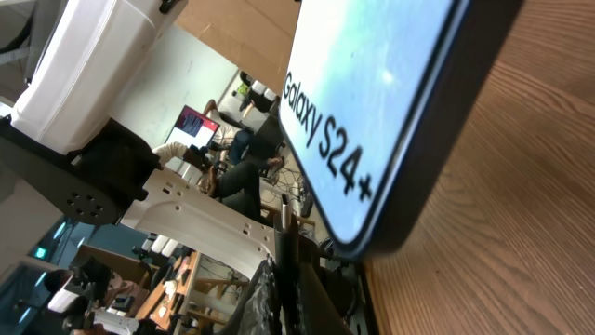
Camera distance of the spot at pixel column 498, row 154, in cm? About 40.2 cm from the camera.
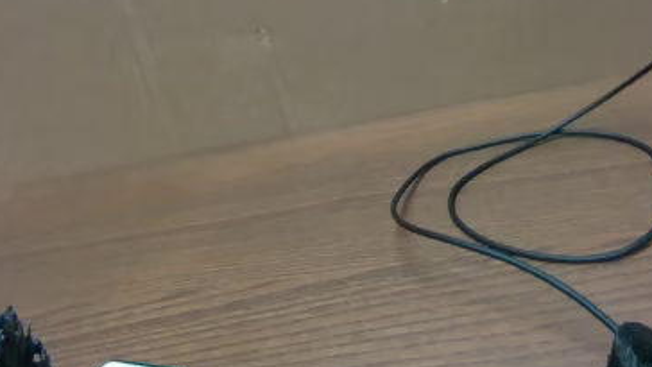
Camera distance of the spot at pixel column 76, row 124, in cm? About 69.1 cm from the camera.
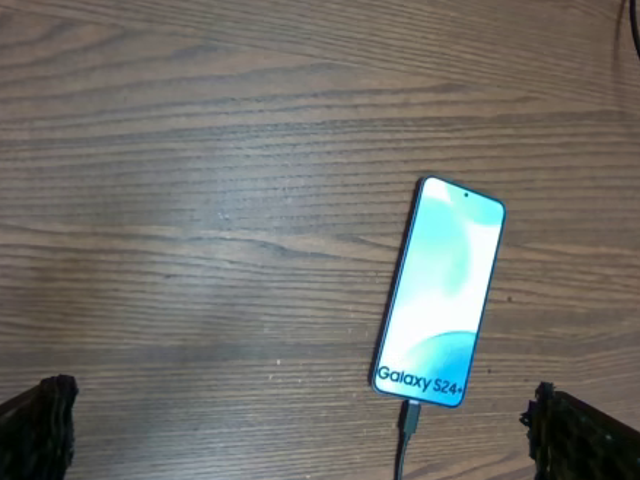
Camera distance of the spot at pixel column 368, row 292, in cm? About 33.2 cm from the camera.
